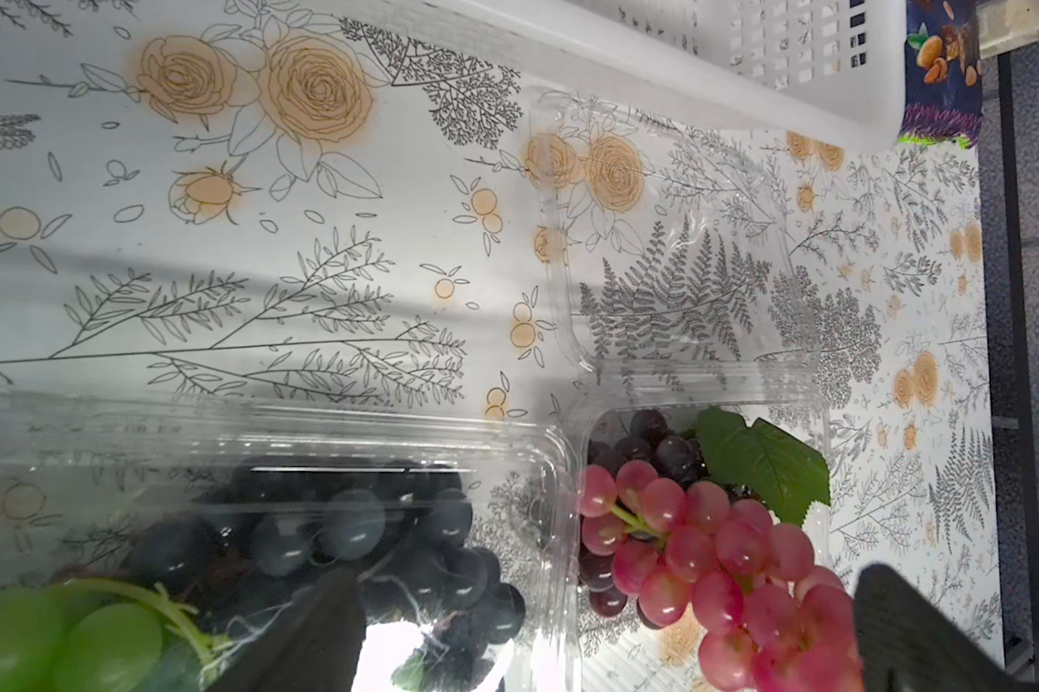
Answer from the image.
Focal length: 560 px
Q1. Poking the green leaf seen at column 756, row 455 so it moves toward the image's vertical centre line: left or right side?
A1. right

Q2. If you stood opposite the camera facing the lens, which side is the snack bag seen at column 944, row 38 on, left or right?
A2. left

